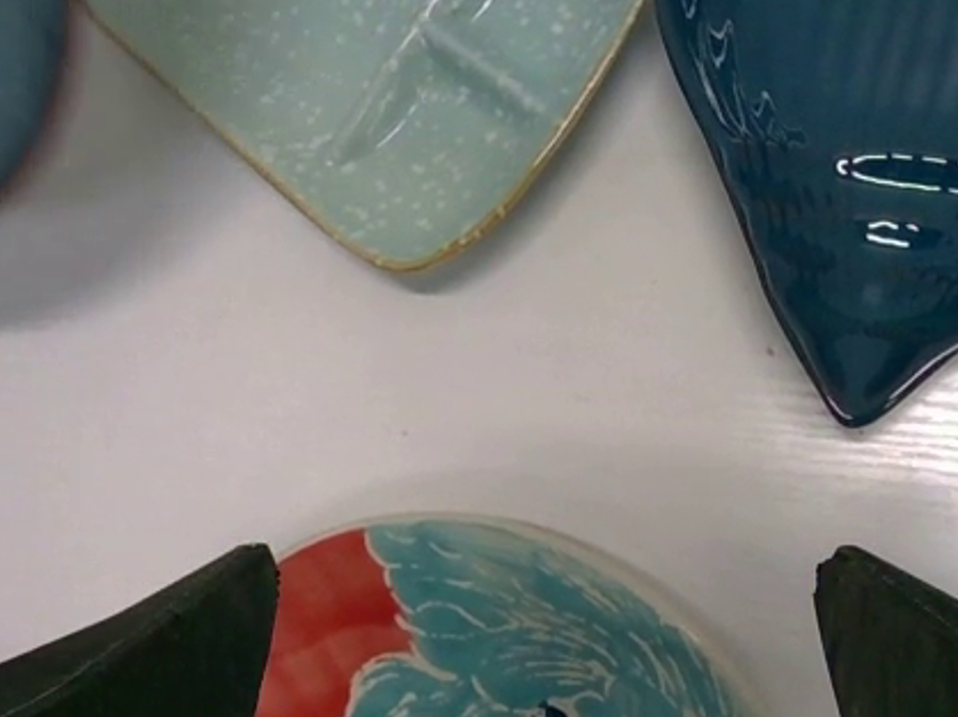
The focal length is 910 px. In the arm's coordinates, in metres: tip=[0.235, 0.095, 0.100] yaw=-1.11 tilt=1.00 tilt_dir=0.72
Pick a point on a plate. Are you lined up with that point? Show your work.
Plate: pixel (399, 62)
Where the gripper would land if lowered straight down: (700, 545)
Offset right in the image ~ -0.094 m
Offset up in the image ~ 0.158 m
Image right, in the arm's axes = (cos(yaw), sin(yaw)) = (cos(-1.11), sin(-1.11)) = (0.445, -0.896)
Image up, in the arm's axes = (-sin(yaw), cos(yaw)) = (0.896, 0.445)
Move = offset right * image right + offset up * image up = -0.094 * (0.445, -0.896) + 0.158 * (0.896, 0.445) = (0.100, 0.155) m
Goal = tip + move = (0.235, 0.095) + (0.100, 0.155) = (0.335, 0.250) m
Distance to move = sqrt(0.100**2 + 0.155**2) = 0.184 m
Lined up (within 0.02 m)? 0.184 >= 0.02, so no
